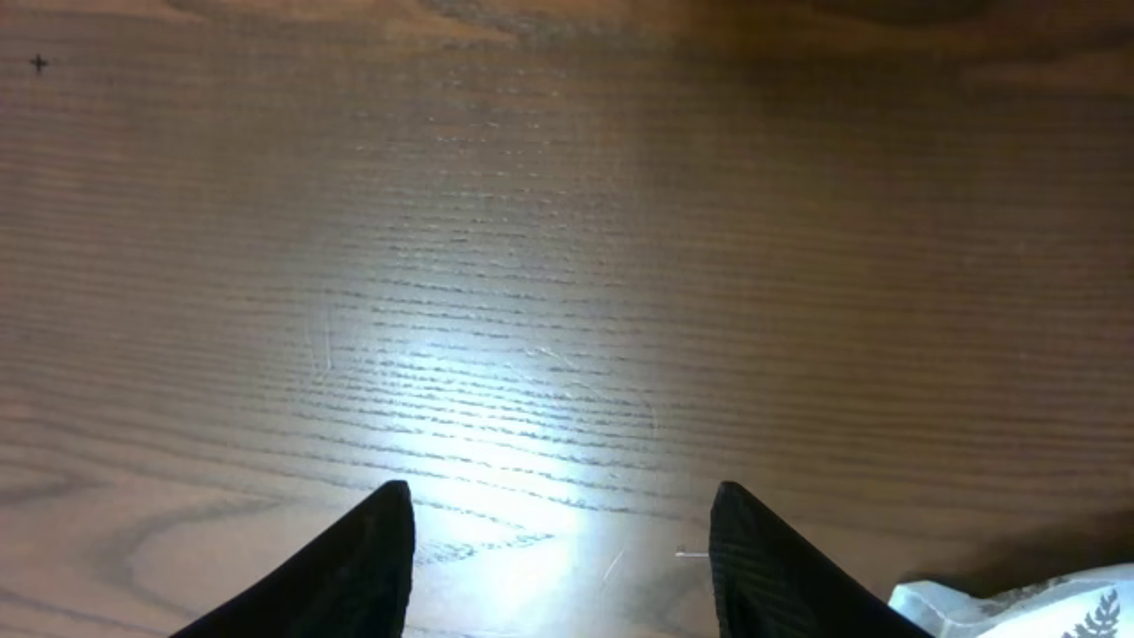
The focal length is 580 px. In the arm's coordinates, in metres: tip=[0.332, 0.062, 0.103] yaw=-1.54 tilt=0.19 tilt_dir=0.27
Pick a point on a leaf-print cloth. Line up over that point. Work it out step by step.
Leaf-print cloth: pixel (1076, 605)
Going straight down, the gripper lands at: (577, 335)
Error right in the picture ≈ 0.178 m
Error up in the picture ≈ -0.091 m
Picture right, in the arm's axes = (cos(yaw), sin(yaw)) = (cos(-1.54), sin(-1.54)) = (0.031, -1.000)
Picture up, in the arm's axes = (-sin(yaw), cos(yaw)) = (1.000, 0.031)
Move = error right · picture right + error up · picture up = 0.178 · (0.031, -1.000) + (-0.091) · (1.000, 0.031) = (-0.085, -0.181) m
New position = tip + move = (0.332, 0.062) + (-0.085, -0.181) = (0.247, -0.119) m
Distance to move = √((-0.085)² + (-0.181)²) = 0.200 m
Lined up before moving (within 0.02 m)? 0.200 ≥ 0.02, so no
